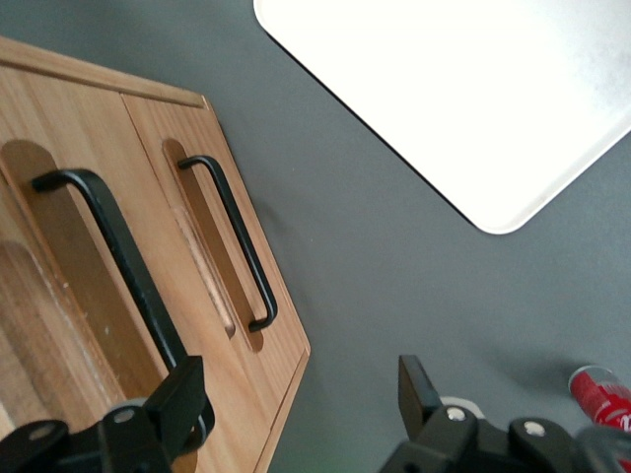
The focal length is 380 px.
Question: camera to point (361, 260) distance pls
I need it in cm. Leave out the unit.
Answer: 46.3

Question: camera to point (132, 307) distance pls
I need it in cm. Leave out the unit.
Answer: 22.2

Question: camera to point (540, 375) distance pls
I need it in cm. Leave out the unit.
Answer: 45.7

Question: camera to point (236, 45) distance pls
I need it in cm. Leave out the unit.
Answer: 42.5

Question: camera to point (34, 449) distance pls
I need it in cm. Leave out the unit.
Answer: 8.8

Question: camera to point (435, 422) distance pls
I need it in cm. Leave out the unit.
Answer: 9.6

